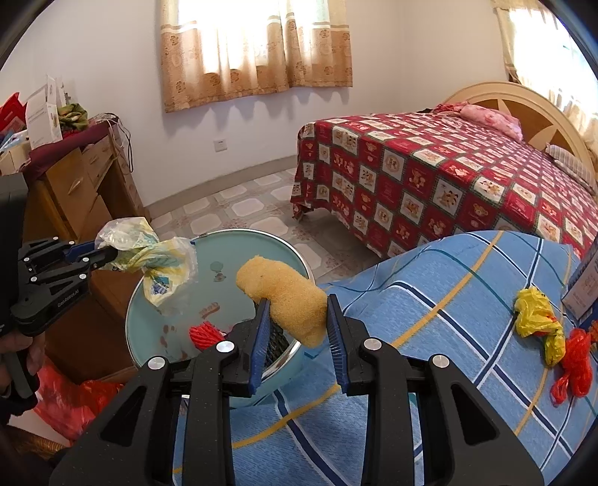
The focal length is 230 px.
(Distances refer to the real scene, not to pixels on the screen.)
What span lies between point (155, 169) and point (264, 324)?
1.65 metres

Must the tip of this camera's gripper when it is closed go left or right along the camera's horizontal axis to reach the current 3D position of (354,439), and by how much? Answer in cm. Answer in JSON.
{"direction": "right", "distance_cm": 3.7}

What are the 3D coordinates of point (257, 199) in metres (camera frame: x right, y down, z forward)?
(-0.263, -0.312, 1.544)

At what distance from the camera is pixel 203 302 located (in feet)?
1.13

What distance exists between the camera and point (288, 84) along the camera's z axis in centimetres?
140.7

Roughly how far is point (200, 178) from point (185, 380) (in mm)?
1730

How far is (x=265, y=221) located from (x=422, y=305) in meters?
1.22

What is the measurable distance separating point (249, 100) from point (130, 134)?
2.831 feet

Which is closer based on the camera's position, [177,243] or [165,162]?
[177,243]

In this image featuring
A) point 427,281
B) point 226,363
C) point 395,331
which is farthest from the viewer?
point 427,281

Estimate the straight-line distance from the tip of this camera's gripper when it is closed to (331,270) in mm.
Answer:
923

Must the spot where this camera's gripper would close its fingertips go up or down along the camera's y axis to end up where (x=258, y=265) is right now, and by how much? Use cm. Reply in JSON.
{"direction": "up", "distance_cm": 2.4}

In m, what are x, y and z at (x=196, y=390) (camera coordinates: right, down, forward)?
(-0.029, 0.042, 0.052)

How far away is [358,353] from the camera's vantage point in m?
0.07

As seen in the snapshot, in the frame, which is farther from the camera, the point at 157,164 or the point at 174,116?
the point at 157,164

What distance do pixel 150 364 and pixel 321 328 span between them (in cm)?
8.2

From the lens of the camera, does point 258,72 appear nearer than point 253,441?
No

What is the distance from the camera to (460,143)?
668mm

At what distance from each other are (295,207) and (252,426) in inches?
47.41

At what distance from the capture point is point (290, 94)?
1527 mm

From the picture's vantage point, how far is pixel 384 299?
20.0 cm

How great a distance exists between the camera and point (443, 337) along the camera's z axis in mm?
155

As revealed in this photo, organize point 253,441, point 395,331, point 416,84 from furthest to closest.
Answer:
point 416,84, point 395,331, point 253,441

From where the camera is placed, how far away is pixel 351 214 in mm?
905

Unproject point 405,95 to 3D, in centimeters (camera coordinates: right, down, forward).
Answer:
(130.0, -177.0, 208.3)

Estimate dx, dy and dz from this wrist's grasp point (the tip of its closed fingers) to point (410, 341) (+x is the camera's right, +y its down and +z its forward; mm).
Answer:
(90, 40, 27)

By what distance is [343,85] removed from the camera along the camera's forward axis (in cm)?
161.4
